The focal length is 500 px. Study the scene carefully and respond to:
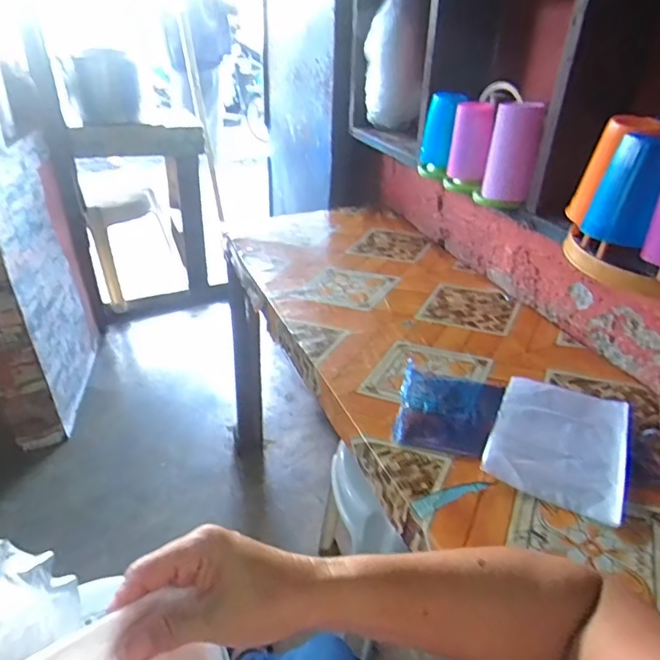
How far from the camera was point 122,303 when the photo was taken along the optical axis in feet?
6.649

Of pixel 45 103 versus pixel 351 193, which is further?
pixel 45 103

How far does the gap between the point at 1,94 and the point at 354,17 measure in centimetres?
97.7

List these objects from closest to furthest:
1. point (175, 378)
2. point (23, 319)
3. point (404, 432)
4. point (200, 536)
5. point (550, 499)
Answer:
point (200, 536)
point (550, 499)
point (404, 432)
point (23, 319)
point (175, 378)

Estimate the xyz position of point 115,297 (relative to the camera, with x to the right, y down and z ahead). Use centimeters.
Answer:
(-87.0, -13.1, 200.3)

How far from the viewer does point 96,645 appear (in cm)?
24.5

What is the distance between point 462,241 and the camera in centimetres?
104.0

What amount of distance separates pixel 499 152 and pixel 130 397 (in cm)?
155.6

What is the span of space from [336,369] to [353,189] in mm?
740

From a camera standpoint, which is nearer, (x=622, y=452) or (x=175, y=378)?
(x=622, y=452)

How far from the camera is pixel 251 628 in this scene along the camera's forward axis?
0.949ft

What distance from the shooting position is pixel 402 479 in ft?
1.763

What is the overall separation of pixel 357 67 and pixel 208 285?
129.8 cm

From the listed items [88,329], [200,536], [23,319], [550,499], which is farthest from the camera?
[88,329]

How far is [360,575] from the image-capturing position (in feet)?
1.017

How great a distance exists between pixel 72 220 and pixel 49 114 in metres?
0.342

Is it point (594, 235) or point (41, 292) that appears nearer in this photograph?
point (594, 235)

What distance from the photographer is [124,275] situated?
6.577 feet

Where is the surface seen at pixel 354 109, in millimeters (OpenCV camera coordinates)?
(57, -515, 1151)

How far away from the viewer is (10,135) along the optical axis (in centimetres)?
134.1

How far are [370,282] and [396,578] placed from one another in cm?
66.0

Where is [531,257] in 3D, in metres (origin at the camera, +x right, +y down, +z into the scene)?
(0.345, -0.124, 0.855)

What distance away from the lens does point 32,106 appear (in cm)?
148.8
